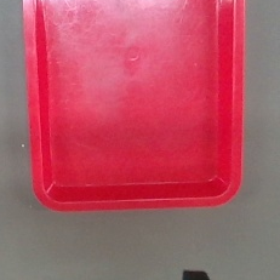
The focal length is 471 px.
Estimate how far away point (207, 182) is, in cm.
61.6
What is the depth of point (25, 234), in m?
0.64
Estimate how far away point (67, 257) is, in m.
0.64
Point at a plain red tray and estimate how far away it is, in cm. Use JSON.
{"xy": [30, 85], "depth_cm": 57.4}
